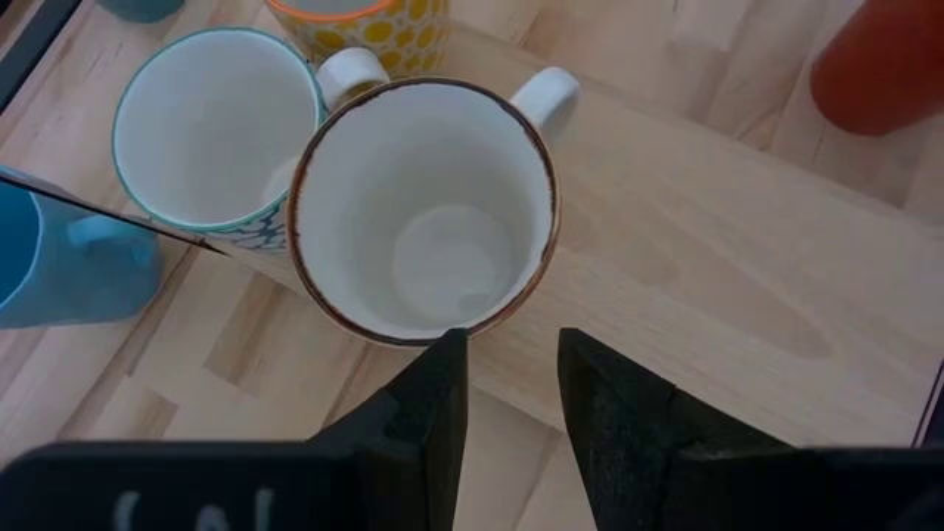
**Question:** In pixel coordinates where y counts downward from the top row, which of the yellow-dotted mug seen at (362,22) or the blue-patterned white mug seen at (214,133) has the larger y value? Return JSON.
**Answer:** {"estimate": "the blue-patterned white mug"}

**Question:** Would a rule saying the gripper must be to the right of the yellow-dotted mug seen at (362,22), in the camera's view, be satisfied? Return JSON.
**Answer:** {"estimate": "yes"}

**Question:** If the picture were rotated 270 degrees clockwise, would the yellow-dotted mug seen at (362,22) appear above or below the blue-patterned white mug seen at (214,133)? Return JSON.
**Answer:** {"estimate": "above"}

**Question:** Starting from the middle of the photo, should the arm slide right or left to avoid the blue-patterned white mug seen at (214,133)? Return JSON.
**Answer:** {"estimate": "right"}

